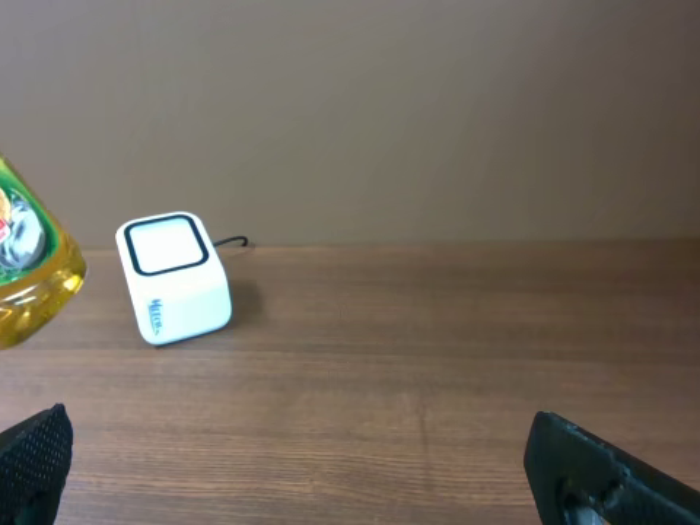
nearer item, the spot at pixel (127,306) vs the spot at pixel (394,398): the spot at pixel (394,398)
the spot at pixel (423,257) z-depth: 59.9 cm
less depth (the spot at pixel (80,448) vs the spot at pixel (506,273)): the spot at pixel (80,448)
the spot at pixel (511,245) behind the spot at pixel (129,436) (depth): 29.8 cm
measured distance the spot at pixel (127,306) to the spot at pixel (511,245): 47.2 cm
